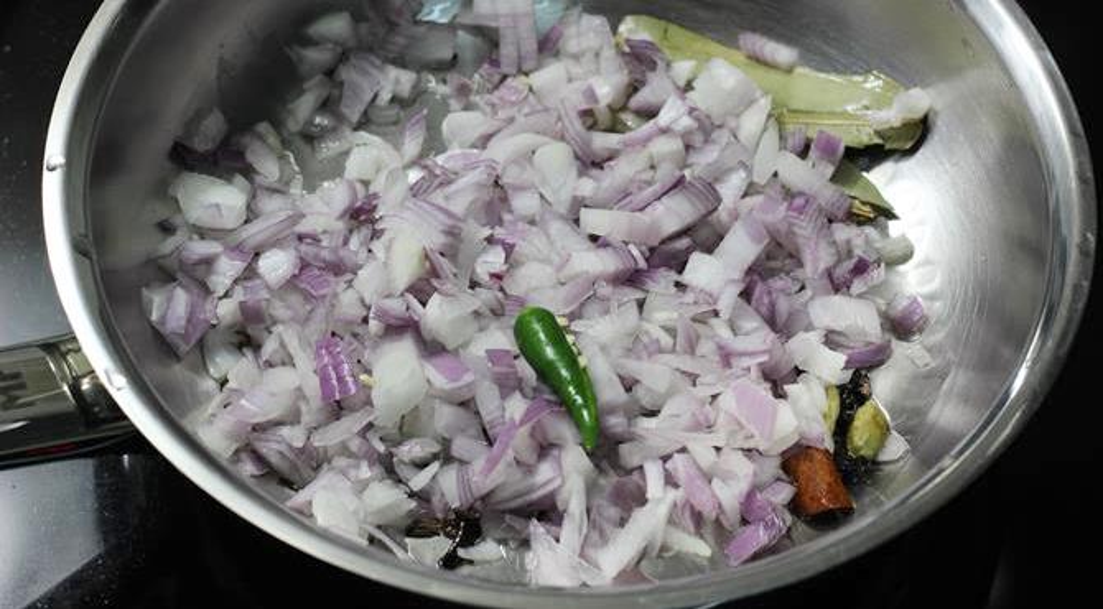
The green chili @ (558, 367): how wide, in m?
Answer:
Approx. 0.01m.
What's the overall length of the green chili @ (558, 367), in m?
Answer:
Approx. 0.04m.
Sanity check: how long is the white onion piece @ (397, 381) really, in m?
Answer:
Approx. 0.02m.
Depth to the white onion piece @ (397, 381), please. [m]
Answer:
Approx. 0.46m.
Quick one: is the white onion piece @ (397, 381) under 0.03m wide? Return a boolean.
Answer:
True
